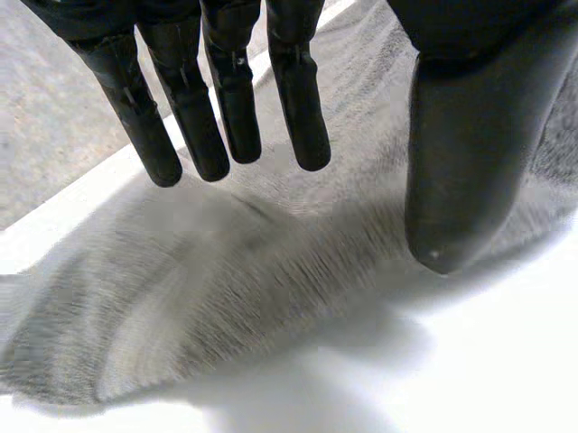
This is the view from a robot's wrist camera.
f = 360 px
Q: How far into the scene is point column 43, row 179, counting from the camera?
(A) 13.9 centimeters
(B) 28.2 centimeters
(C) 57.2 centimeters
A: C
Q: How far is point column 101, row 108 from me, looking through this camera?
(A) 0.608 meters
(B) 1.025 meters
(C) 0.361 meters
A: A
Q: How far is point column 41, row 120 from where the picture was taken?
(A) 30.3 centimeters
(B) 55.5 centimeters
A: B
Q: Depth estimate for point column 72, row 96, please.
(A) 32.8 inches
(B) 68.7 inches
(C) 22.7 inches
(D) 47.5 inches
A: C
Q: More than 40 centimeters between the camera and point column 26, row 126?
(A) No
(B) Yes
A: B
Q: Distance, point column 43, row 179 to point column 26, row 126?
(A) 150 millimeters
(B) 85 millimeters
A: B
